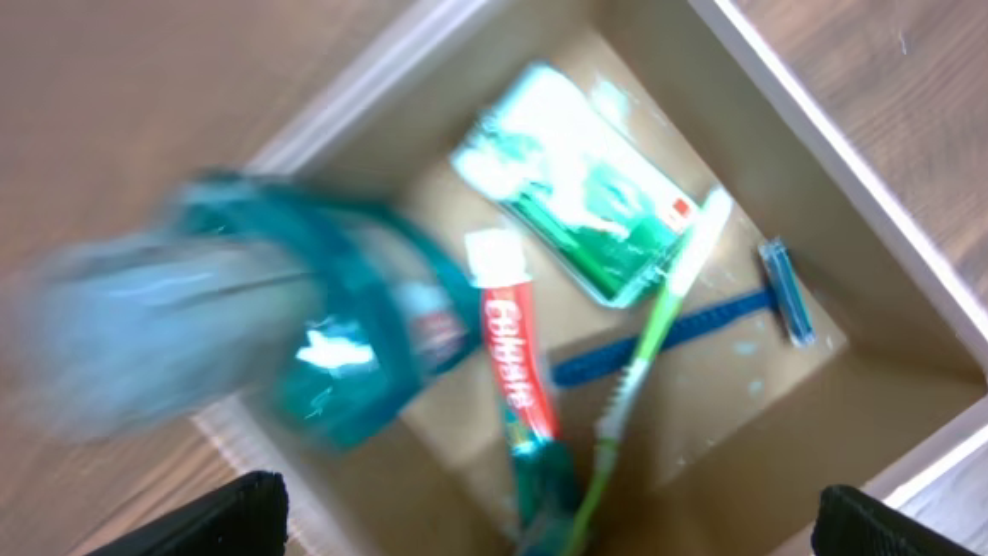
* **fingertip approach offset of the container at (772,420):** 13 cm
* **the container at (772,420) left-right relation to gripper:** right
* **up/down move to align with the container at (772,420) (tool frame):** down: 8 cm
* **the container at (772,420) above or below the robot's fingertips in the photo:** above
